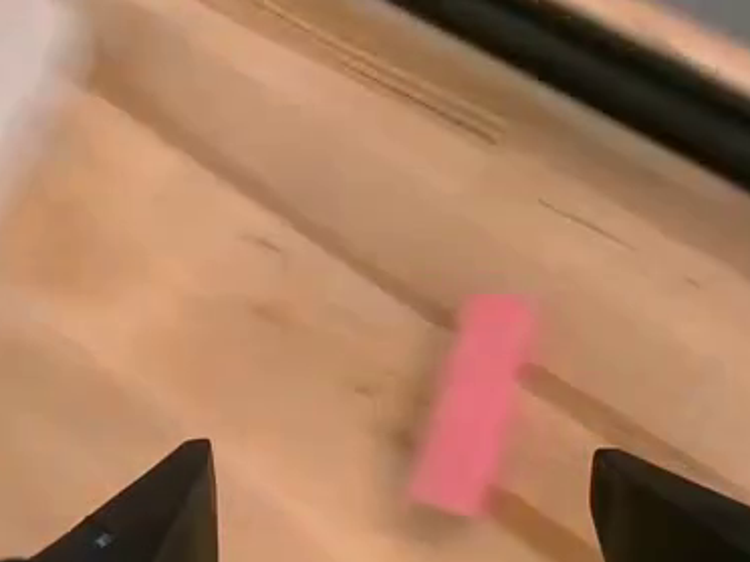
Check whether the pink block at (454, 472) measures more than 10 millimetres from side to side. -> yep
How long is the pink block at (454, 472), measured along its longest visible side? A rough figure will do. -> That's around 76 millimetres.
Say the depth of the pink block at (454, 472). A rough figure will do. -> About 220 millimetres from the camera.
